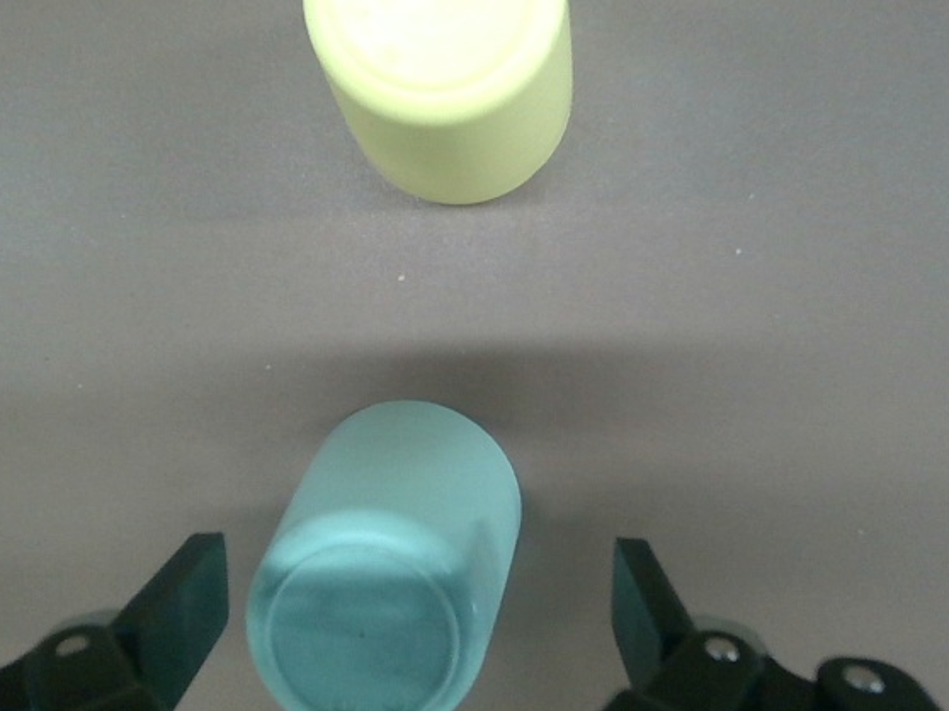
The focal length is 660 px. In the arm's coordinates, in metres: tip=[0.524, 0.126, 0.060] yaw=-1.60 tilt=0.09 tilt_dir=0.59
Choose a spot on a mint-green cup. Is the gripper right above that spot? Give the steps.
Mint-green cup: pixel (380, 587)
Where the gripper would land: (426, 555)
Gap right in the picture: about -0.007 m
Gap up in the picture: about 0.003 m
Picture right, in the arm's axes = (cos(yaw), sin(yaw)) = (cos(-1.60), sin(-1.60)) = (-0.029, -1.000)
Picture up, in the arm's axes = (-sin(yaw), cos(yaw)) = (1.000, -0.029)
Move = gap right * picture right + gap up * picture up = -0.007 * (-0.029, -1.000) + 0.003 * (1.000, -0.029) = (0.003, 0.007) m
Target = tip + move = (0.524, 0.126) + (0.003, 0.007) = (0.527, 0.133) m
Distance to move = sqrt(0.003^2 + 0.007^2) = 0.008 m
Lined up (within 0.02 m)? 0.008 < 0.02, so yes
